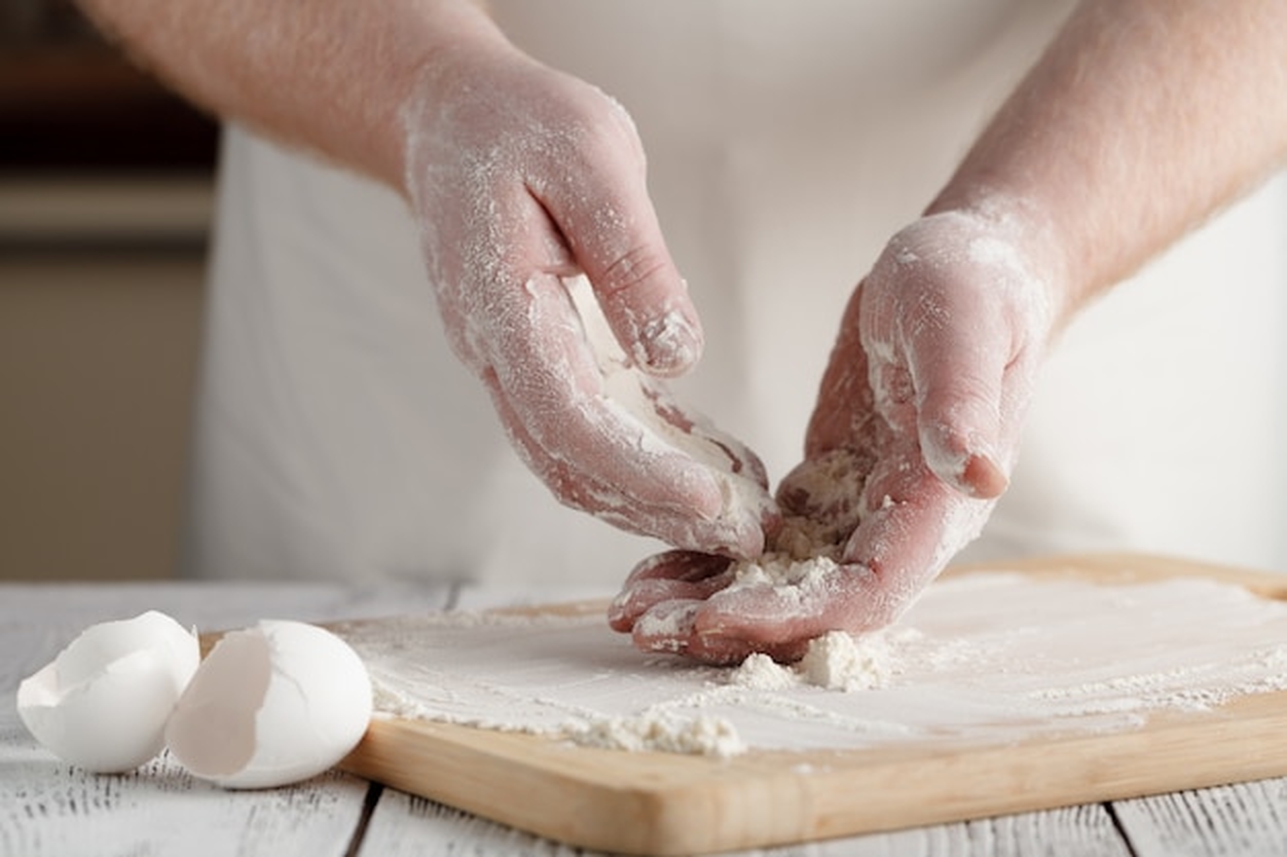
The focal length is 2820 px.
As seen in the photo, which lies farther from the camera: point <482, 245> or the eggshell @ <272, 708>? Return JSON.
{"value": "point <482, 245>"}
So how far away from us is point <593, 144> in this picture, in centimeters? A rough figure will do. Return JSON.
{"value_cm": 72}
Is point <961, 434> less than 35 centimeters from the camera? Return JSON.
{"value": false}
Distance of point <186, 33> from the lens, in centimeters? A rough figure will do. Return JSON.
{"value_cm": 91}
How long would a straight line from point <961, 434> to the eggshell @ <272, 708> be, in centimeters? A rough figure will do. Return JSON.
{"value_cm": 18}
